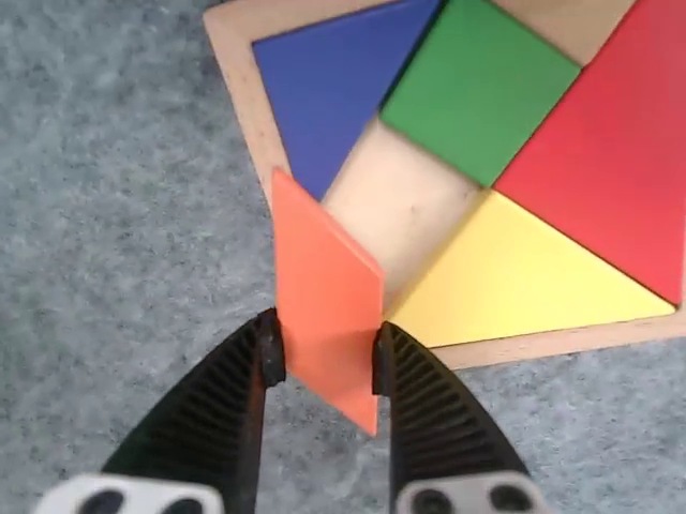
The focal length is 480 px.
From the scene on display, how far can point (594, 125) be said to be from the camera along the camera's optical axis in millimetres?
135

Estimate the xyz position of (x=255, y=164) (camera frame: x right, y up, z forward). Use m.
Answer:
(-0.029, 0.028, 0.144)

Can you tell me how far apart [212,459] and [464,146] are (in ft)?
0.335

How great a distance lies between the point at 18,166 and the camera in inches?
5.96

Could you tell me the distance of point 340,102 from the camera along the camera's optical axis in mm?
134

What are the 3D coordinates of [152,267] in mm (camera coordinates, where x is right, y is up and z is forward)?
(-68, -3, 165)

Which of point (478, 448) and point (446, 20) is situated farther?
point (446, 20)

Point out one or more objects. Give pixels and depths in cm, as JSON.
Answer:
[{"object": "blue triangle", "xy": [332, 86], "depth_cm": 13.2}, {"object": "orange parallelogram", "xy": [325, 311], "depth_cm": 12.9}, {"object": "wooden tray", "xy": [253, 108], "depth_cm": 13.6}]

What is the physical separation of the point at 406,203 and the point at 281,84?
0.051 meters

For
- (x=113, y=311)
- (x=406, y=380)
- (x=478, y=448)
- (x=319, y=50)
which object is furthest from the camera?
(x=113, y=311)

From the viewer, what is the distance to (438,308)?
0.533 ft

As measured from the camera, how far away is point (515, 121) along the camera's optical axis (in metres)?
0.134

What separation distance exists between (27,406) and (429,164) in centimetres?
18.7

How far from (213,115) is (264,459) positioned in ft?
0.462

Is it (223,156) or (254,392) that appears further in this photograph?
(223,156)

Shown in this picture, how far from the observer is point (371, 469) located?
0.204 meters

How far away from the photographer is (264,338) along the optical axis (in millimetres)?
120

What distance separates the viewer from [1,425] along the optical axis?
0.666 feet
